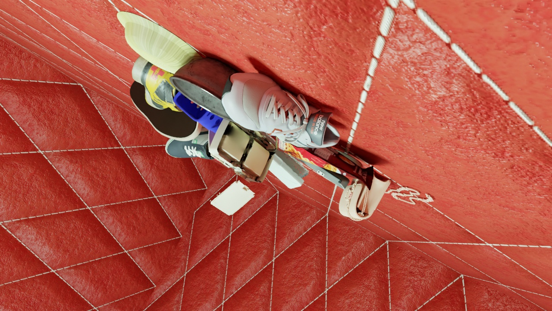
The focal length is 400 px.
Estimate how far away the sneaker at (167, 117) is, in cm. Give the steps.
Opposite edges: (129, 90), (198, 135)
Real size across the line of sight: about 23.0 cm
Size in the image = sqrt((198 - 129)^2 + (135 - 90)^2) = 82 px
Depth = focal length * real size / size in the image = 400 * 23.0 / 82 = 112.2 cm
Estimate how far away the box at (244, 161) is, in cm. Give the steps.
Opposite edges: (228, 120), (229, 215)
Real size across the line of sight: about 19.9 cm
Size in the image = sqrt((229 - 228)^2 + (215 - 120)^2) = 95 px
Depth = focal length * real size / size in the image = 400 * 19.9 / 95 = 83.8 cm
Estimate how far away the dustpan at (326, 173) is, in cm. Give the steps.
Opposite edges: (296, 158), (345, 187)
Real size across the line of sight: about 15.0 cm
Size in the image = sqrt((345 - 296)^2 + (187 - 158)^2) = 57 px
Depth = focal length * real size / size in the image = 400 * 15.0 / 57 = 105.3 cm
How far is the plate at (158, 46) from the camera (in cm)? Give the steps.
Opposite edges: (117, 13), (190, 60)
Real size across the line of sight: about 16.4 cm
Size in the image = sqrt((190 - 117)^2 + (60 - 13)^2) = 87 px
Depth = focal length * real size / size in the image = 400 * 16.4 / 87 = 75.4 cm
